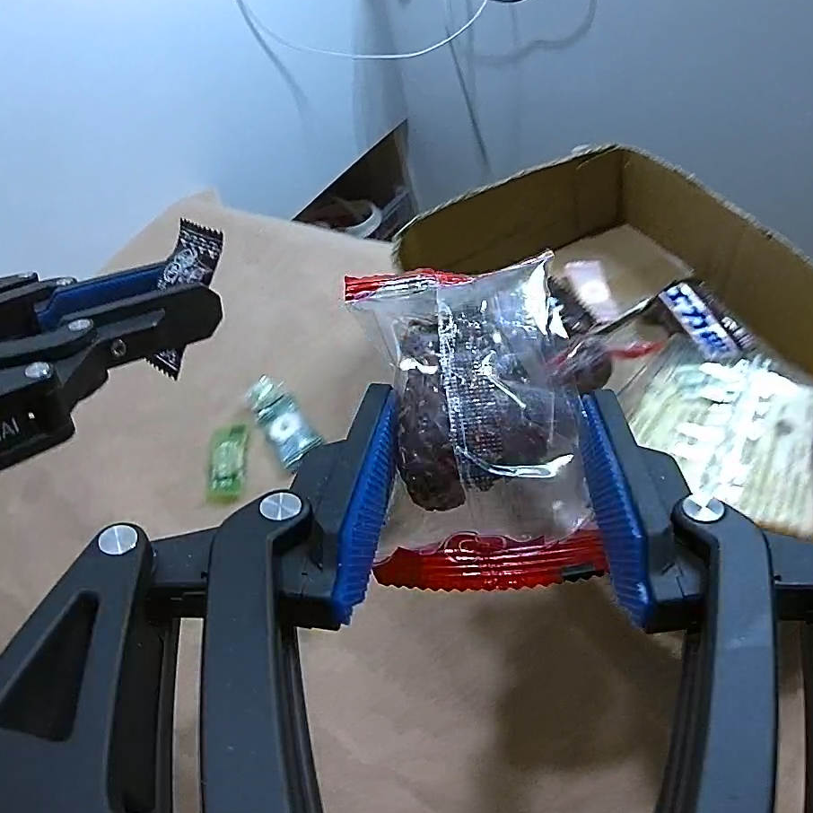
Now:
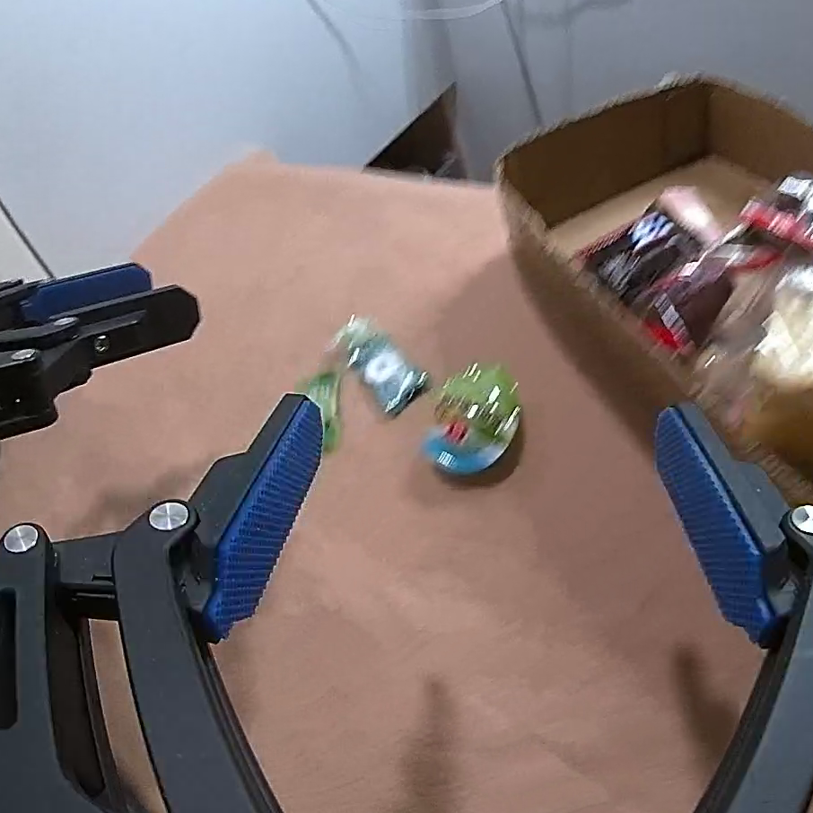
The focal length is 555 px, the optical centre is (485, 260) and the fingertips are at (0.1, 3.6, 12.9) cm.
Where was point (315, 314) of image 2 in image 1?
[237, 365]
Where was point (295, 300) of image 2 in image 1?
[221, 349]
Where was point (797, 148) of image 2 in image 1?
[706, 224]
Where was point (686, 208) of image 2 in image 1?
[586, 283]
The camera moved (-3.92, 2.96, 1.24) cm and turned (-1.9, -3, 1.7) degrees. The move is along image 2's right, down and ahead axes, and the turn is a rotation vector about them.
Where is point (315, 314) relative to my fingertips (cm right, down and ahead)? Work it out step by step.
Match in image 1: (237, 365)
Lens distortion: too large to triangulate
Depth ≈ 32.0 cm
Right of the camera ≈ -10.1 cm
Down from the camera ≈ 3.2 cm
From the fingertips = (right, down, depth) - fingertips = (-10.1, 3.2, 32.0) - (0.1, 3.6, 12.9) = (-10.2, -0.4, 19.1) cm
Between the fingers? no
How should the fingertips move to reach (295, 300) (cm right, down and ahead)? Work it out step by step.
Match in image 1: (221, 349)
Lens distortion: too large to triangulate
Depth ≈ 33.2 cm
Right of the camera ≈ -11.8 cm
Down from the camera ≈ 2.5 cm
From the fingertips = (right, down, depth) - fingertips = (-11.8, 2.5, 33.2) - (0.1, 3.6, 12.9) = (-11.9, -1.1, 20.3) cm
Between the fingers? no
